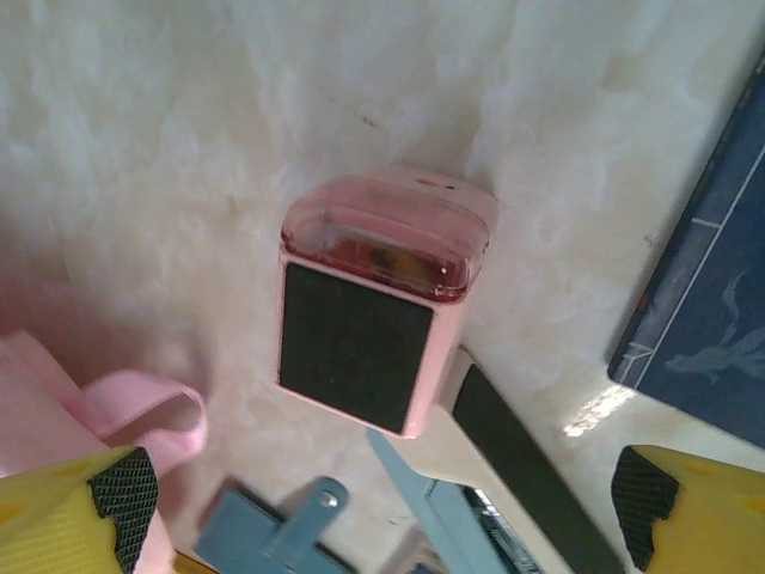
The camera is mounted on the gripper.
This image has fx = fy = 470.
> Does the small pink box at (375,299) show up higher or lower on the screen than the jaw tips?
Higher
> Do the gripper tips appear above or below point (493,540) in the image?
Above
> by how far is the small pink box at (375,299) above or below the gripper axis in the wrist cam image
Up 1.7 centimeters
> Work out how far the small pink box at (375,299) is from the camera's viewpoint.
12.3 centimeters
